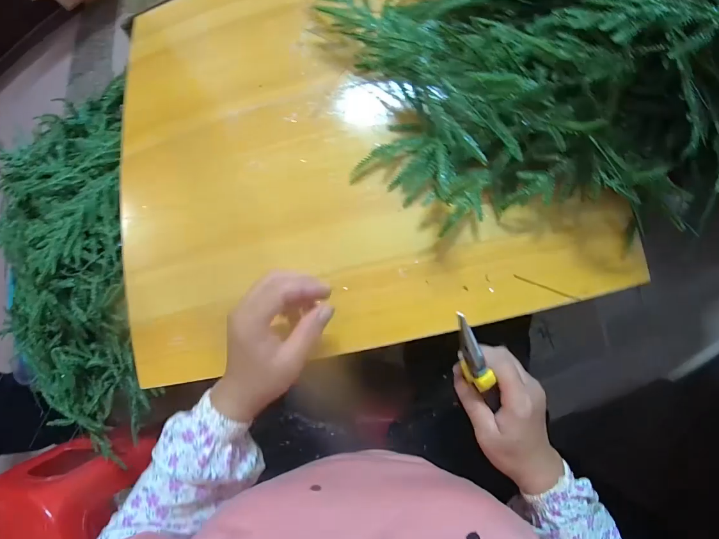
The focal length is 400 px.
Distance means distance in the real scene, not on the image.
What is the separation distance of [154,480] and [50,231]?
0.46 metres

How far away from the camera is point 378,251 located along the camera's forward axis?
39.0cm

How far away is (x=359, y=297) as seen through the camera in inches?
15.01

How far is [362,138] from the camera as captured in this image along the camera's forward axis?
41.3 cm

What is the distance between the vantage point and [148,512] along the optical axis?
0.27 m

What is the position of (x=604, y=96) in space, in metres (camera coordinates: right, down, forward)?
(0.220, -0.160, 0.281)

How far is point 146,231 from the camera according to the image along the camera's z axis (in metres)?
0.40

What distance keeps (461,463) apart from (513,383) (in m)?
0.17

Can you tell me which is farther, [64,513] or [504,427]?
[64,513]

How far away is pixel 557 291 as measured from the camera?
0.37 metres

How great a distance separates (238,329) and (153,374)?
17.8 cm

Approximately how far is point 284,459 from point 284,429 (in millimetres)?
36

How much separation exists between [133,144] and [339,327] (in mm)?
354

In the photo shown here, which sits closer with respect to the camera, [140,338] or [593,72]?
[593,72]

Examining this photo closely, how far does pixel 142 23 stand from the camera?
1.553ft

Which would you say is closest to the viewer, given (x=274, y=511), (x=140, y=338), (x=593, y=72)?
(x=274, y=511)

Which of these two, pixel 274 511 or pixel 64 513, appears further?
pixel 64 513

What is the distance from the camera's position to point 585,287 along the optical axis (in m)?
0.37

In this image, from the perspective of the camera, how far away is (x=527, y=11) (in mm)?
340

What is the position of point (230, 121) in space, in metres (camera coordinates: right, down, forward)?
(-0.148, -0.177, 0.423)

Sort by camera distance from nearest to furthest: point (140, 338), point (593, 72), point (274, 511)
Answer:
point (274, 511) → point (593, 72) → point (140, 338)

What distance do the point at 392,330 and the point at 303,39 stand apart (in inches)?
14.74

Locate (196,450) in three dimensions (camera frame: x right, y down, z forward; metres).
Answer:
(-0.137, 0.150, 0.285)
